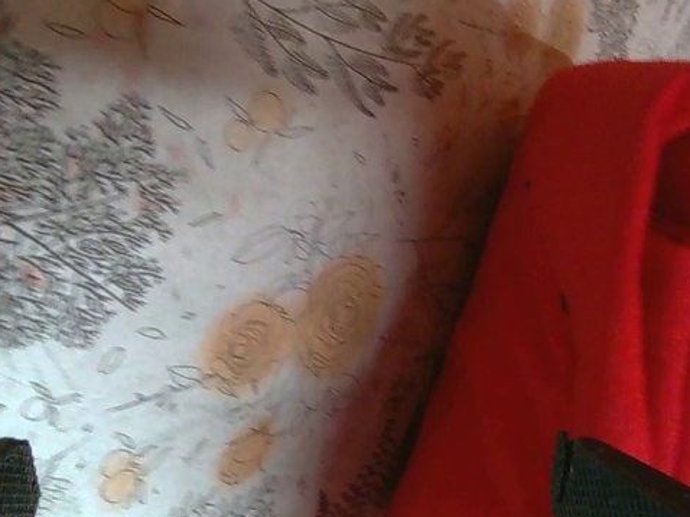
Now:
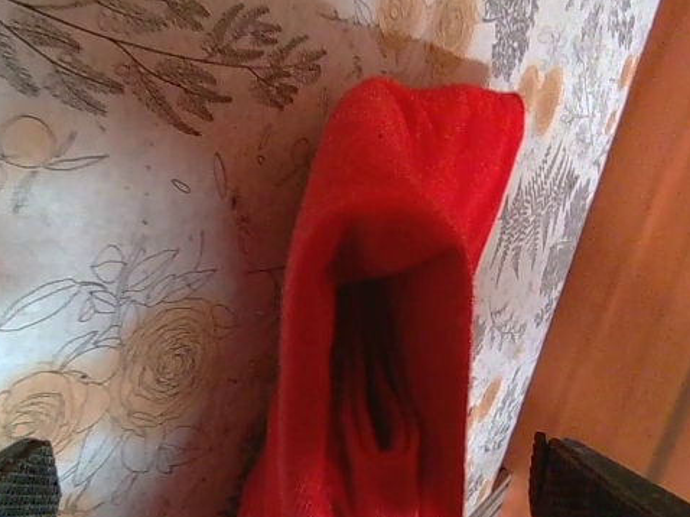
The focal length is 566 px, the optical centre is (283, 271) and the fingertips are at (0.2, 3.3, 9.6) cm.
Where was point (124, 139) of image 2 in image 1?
[326, 115]
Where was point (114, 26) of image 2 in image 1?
[326, 27]
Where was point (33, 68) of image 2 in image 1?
[276, 56]
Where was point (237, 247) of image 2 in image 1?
[394, 217]
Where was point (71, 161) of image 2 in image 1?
[292, 129]
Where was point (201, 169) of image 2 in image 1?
[374, 146]
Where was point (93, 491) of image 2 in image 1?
[279, 419]
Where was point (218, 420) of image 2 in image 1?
[369, 374]
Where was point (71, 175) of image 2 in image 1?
[291, 141]
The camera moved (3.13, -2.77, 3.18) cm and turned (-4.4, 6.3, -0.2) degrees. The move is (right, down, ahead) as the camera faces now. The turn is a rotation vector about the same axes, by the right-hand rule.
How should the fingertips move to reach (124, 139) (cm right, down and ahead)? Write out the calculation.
Match in image 1: (326, 115)
Lens distortion: small
Without the rotation = (326, 115) rotated by (4.4, -6.3, 0.2) degrees = (265, 68)
Shift in x = 265 - 124 = 141 px
Pixels from centre = 265 - 283 = -18 px
Depth = (focal length * move right - pixels from centre * move ahead) / shift = (566 * 3.13 - (-18) * 3.18) / 141 = (1771.58 - (-57.24)) / 141 = 1828.82 / 141 = 13.0 cm
Right of the camera = (x - centre x) * depth / focal length = (124 - 283) * 13.0 / 566 = -3.7 cm
Down from the camera = (y - centre y) * depth / focal length = (139 - 271) * 13.0 / 566 = -3.0 cm
Offset = (right, down, depth) - fingertips = (-3.7, -3.0, 13.0) - (0.2, 3.3, 9.6) = (-3.9, -6.3, 3.4) cm
Between the fingers? no
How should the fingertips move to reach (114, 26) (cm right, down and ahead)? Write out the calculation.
Match in image 1: (326, 27)
Lens distortion: small
Without the rotation = (326, 27) rotated by (4.4, -6.3, 0.2) degrees = (265, -26)
Shift in x = 265 - 114 = 151 px
Pixels from centre = 265 - 283 = -18 px
Depth = (focal length * move right - pixels from centre * move ahead) / shift = (566 * 3.13 - (-18) * 3.18) / 151 = (1771.58 - (-57.24)) / 151 = 1828.82 / 151 = 12.1 cm
Right of the camera = (x - centre x) * depth / focal length = (114 - 283) * 12.1 / 566 = -3.6 cm
Down from the camera = (y - centre y) * depth / focal length = (26 - 271) * 12.1 / 566 = -5.2 cm
Offset = (right, down, depth) - fingertips = (-3.6, -5.2, 12.1) - (0.2, 3.3, 9.6) = (-3.8, -8.5, 2.5) cm
Between the fingers? no
